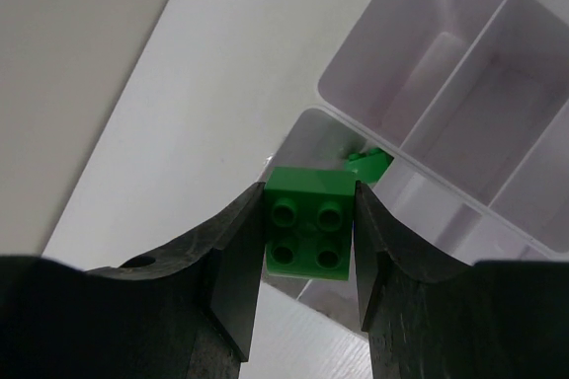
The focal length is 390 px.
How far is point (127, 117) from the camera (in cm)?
40.2
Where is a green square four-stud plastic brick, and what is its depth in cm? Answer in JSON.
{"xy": [308, 203], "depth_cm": 13.1}
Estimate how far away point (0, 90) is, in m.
0.31
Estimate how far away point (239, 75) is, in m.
0.36
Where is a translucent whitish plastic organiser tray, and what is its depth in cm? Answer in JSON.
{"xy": [501, 114], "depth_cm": 27.8}
